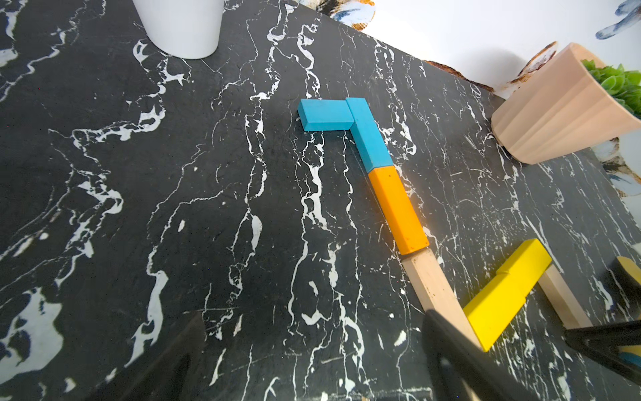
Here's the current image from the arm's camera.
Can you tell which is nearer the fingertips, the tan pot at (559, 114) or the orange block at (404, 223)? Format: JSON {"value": "orange block"}
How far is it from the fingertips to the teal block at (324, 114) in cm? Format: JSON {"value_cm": 19.6}
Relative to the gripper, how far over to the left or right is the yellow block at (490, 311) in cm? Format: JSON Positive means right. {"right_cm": 16.8}
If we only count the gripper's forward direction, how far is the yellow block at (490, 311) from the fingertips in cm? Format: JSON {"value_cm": 8.1}
